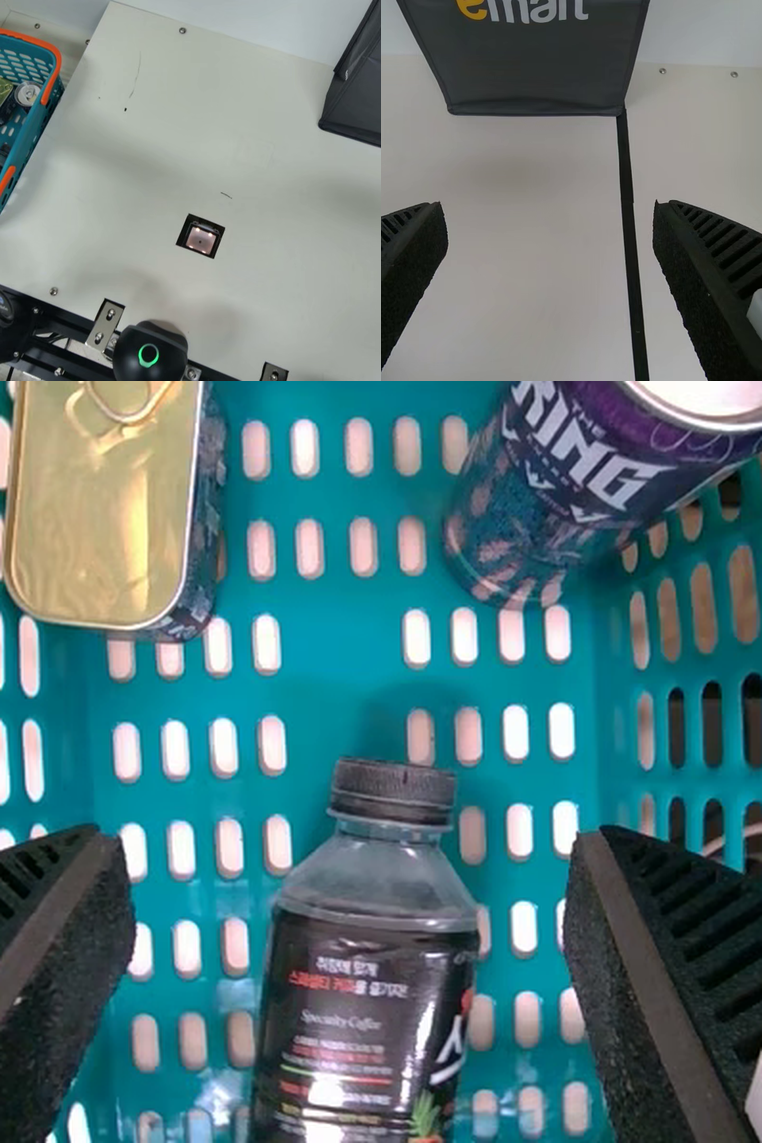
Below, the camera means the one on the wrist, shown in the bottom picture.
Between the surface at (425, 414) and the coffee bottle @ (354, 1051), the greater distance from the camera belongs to the surface at (425, 414).
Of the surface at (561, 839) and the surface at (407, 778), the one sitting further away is the surface at (561, 839).
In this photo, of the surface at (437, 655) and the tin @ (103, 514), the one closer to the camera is the tin @ (103, 514).
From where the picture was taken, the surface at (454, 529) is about 25.0 cm away.
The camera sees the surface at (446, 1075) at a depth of 21.9 cm.
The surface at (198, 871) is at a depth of 27.8 cm.
